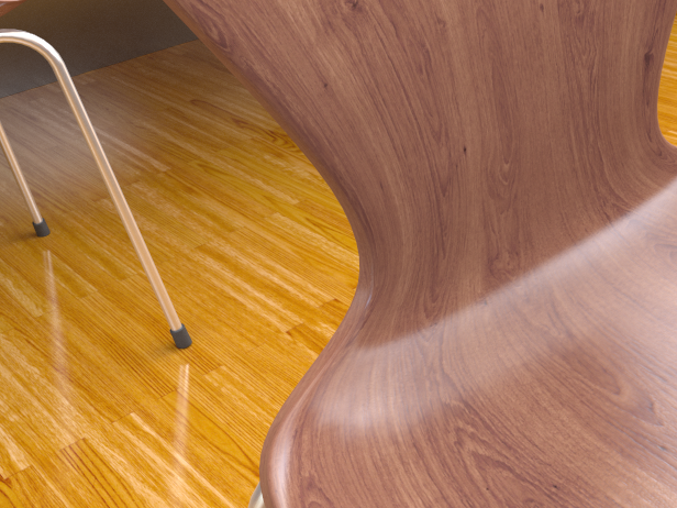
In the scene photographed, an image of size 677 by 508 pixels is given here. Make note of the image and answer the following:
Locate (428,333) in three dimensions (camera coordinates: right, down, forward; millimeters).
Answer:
(35, 31, 379)

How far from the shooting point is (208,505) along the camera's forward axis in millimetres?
857

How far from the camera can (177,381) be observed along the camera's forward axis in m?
1.01

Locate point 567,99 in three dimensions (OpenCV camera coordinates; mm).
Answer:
(98, -66, 412)

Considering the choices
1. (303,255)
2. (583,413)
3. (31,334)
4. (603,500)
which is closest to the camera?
(603,500)

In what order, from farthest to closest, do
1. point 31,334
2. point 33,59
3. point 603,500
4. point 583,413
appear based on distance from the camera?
point 33,59
point 31,334
point 583,413
point 603,500

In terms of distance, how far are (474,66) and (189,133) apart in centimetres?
124

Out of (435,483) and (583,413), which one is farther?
(583,413)

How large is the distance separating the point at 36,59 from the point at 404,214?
1603 millimetres

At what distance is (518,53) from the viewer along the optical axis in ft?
1.28

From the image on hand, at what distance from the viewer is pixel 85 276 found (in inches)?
47.7

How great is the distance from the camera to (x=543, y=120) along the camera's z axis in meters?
0.41

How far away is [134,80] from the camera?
1.82 metres

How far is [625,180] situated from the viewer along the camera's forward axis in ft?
1.47

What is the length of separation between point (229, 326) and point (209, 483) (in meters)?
0.24

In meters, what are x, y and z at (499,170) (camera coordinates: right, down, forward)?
(0.07, -0.03, 0.40)

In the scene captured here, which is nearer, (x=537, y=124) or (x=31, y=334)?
(x=537, y=124)

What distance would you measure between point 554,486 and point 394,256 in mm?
101

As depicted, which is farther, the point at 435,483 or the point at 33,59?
the point at 33,59

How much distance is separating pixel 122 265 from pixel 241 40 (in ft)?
3.14

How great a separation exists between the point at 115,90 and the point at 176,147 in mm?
322

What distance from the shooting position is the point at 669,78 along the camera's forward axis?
162 centimetres

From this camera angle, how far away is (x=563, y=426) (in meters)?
0.36
